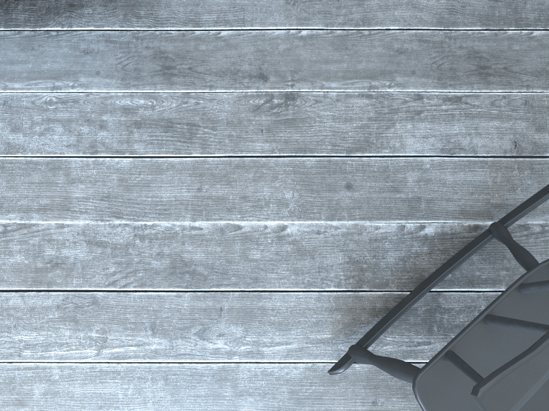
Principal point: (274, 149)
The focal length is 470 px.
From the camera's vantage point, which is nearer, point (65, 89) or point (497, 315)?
point (497, 315)

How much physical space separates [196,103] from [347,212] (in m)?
0.49

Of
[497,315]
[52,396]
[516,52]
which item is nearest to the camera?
[497,315]

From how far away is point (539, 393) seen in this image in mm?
819

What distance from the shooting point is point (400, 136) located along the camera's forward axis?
124cm

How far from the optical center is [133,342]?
46.5 inches

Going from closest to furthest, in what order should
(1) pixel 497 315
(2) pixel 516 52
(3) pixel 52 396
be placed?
(1) pixel 497 315, (3) pixel 52 396, (2) pixel 516 52

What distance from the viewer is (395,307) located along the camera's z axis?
1176 millimetres

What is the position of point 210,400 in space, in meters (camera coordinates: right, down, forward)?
(-0.16, 0.62, 1.17)

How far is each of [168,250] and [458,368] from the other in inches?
28.3

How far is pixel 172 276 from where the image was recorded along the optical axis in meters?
1.20

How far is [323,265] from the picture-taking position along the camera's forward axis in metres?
1.20

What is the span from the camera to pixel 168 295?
120cm

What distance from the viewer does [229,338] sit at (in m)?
1.18

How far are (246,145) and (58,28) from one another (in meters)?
0.60

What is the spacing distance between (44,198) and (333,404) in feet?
2.95

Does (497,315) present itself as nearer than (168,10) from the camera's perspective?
Yes

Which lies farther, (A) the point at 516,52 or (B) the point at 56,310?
(A) the point at 516,52

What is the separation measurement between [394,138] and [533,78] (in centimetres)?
41

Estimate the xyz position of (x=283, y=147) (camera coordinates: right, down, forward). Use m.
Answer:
(0.02, 0.00, 1.24)

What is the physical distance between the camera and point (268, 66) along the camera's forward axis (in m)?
1.27

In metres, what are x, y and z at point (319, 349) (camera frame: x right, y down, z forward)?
(0.11, 0.50, 1.18)

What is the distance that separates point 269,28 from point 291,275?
0.66m
